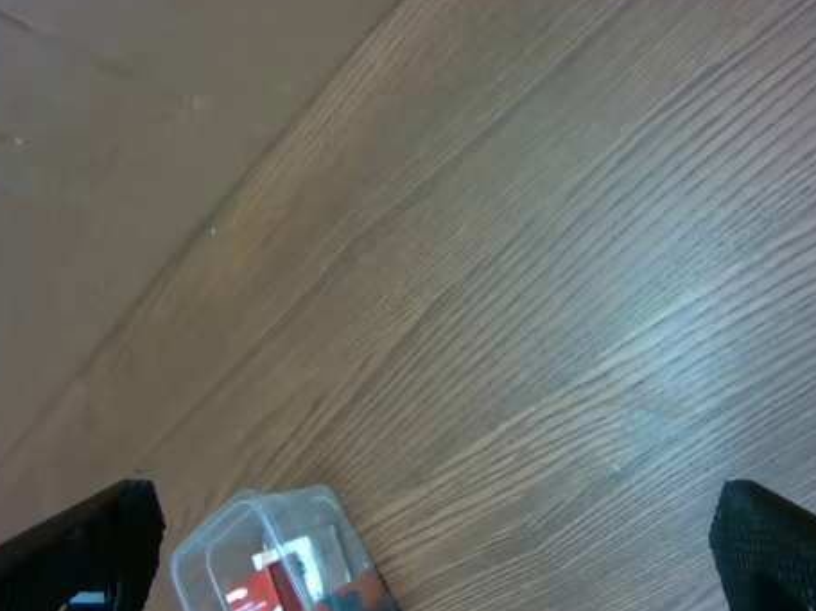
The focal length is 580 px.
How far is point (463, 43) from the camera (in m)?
0.510
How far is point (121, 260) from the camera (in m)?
0.652
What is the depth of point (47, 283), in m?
0.628
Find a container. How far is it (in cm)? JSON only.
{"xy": [260, 574], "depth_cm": 50.8}
